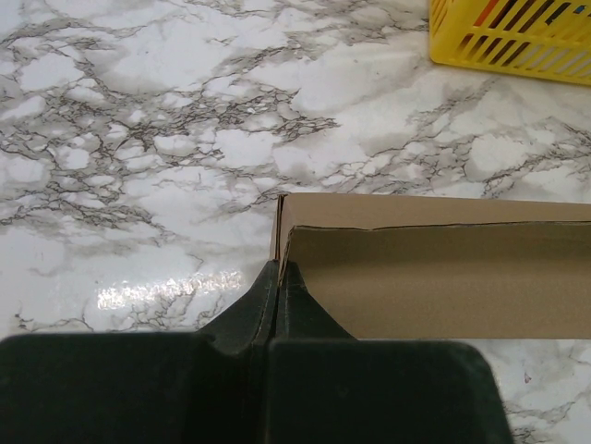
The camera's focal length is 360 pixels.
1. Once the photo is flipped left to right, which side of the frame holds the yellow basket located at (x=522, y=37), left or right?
left
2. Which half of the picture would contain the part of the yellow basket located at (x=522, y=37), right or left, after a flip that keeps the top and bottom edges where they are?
left
